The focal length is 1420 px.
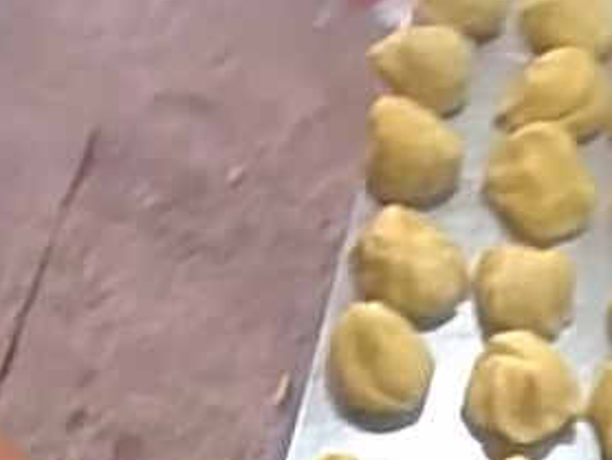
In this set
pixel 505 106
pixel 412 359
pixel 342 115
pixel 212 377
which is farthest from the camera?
pixel 342 115

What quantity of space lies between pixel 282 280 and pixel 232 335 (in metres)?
0.087

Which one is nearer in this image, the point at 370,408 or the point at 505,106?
the point at 370,408

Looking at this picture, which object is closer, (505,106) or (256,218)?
(505,106)

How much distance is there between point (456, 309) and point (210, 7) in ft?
3.922

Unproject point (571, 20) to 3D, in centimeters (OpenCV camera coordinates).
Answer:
(11.5, -9.1, 63.1)

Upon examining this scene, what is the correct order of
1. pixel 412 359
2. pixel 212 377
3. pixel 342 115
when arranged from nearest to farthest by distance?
pixel 412 359
pixel 212 377
pixel 342 115

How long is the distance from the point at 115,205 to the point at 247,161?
6.05 inches

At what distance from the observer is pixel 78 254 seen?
1.491m

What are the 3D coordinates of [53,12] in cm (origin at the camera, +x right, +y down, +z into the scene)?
(-29.1, -25.2, 164.6)

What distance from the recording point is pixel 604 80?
620 mm

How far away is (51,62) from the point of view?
5.368 ft

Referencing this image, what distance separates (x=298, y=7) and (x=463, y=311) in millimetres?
1181

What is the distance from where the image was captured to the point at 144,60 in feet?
5.372

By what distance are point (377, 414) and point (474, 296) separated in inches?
2.59

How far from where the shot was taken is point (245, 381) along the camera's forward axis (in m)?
1.401

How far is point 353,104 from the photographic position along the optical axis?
5.201 feet

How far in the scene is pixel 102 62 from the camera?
1.648m

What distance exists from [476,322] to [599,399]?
6.1 cm

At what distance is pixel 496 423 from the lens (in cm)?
51.5

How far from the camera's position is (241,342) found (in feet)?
4.683

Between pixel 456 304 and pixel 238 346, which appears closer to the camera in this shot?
pixel 456 304

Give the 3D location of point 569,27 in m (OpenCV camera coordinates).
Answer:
(0.114, -0.088, 0.631)
